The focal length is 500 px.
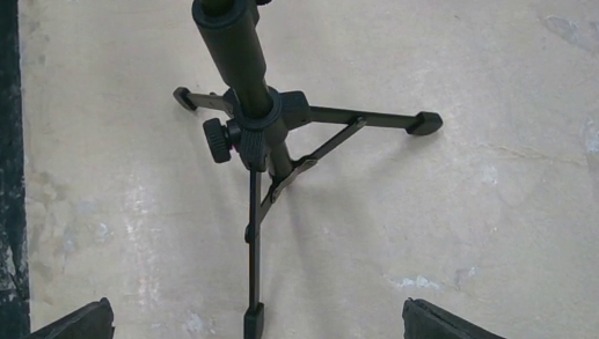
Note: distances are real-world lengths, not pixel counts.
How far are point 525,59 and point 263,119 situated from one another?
19.5 cm

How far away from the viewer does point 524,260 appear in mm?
280

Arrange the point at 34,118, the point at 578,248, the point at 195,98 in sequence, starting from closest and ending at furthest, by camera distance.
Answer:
the point at 578,248 → the point at 195,98 → the point at 34,118

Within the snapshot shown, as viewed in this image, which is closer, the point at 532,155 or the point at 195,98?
the point at 532,155

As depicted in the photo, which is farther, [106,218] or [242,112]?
[106,218]

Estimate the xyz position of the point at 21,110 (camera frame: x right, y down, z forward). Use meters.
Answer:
(-0.208, -0.044, 0.362)

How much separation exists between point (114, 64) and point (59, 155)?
3.10 inches

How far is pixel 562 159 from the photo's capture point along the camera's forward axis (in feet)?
0.984

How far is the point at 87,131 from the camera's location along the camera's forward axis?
34.7cm

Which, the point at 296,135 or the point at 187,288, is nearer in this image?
the point at 187,288

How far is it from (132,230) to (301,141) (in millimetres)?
122

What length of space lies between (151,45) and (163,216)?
136mm

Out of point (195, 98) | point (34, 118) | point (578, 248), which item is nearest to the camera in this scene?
point (578, 248)

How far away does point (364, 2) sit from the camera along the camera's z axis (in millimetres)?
360

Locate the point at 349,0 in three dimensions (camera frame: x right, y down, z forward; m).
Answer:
(0.034, -0.119, 0.362)

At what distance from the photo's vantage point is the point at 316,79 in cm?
34.0

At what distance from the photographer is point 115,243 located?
0.311 meters

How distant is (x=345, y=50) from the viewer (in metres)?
0.346

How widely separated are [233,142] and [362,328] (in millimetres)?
125

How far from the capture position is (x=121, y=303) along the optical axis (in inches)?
11.62

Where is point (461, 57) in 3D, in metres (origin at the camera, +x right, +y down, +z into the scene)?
(0.103, -0.072, 0.333)

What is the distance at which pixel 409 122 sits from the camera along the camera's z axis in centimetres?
30.0

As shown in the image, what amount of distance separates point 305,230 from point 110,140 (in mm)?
152
